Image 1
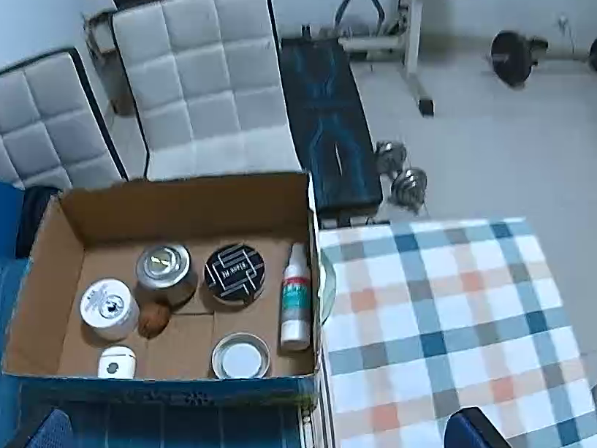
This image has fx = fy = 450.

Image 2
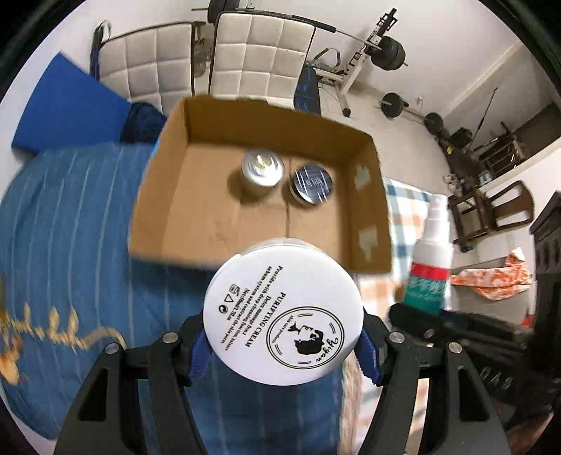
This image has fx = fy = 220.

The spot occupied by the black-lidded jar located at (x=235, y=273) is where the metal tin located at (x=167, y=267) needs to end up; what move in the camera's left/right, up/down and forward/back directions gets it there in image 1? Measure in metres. right: 0.078 m, down: 0.006 m, forward: 0.007 m
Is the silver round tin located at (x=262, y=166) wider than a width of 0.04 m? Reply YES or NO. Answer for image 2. YES
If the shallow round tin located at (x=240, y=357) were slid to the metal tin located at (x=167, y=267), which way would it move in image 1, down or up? up
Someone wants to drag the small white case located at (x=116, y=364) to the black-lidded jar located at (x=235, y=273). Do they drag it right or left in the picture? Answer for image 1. right
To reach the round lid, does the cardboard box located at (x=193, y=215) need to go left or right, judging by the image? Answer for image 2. right
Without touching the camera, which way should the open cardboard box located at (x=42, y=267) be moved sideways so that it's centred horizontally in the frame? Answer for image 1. right
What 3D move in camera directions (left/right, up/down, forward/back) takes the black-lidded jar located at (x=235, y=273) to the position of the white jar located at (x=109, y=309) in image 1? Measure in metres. left: 0.146 m, down: 0.042 m, back: 0.015 m
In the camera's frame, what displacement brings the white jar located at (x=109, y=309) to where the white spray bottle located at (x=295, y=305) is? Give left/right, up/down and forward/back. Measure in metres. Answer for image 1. right: 0.211 m, up: 0.006 m, back: 0.019 m
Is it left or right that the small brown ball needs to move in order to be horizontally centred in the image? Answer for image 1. right
